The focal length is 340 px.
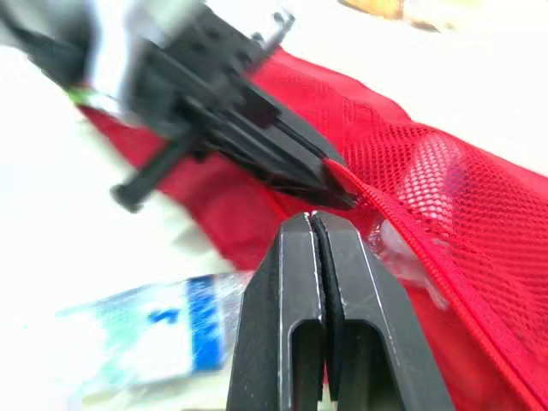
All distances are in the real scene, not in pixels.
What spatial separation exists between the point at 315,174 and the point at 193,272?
0.260 ft

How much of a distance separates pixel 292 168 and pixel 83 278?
11.6 centimetres

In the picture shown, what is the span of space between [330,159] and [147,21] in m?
0.09

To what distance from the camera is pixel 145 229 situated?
0.618 feet

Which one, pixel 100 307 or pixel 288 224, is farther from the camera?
pixel 100 307

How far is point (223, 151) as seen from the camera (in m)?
0.17

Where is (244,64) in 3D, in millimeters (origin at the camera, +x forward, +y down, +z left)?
(135, -58, 13)

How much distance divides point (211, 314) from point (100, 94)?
3.87 inches

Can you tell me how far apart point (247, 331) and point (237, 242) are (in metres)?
0.12

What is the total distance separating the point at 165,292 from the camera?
148 millimetres

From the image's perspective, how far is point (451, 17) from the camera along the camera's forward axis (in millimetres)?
393

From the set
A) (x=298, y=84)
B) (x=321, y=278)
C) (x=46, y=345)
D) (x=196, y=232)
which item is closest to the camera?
(x=321, y=278)

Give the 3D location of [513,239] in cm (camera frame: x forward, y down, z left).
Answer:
(15.8, 1.6, -11.3)

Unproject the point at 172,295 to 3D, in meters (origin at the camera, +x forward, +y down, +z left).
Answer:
(0.146, 0.039, 0.046)

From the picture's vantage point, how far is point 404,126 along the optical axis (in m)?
0.21

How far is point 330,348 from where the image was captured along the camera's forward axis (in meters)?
0.06

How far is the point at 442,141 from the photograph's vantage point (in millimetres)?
192

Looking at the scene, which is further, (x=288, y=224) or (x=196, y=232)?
(x=196, y=232)

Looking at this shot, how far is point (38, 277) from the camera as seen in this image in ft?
0.53

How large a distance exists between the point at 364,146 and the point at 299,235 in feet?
0.46

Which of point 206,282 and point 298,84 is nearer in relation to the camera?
point 206,282

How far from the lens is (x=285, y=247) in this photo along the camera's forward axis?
7.0 cm

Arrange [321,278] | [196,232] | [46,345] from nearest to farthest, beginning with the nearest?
[321,278] → [46,345] → [196,232]
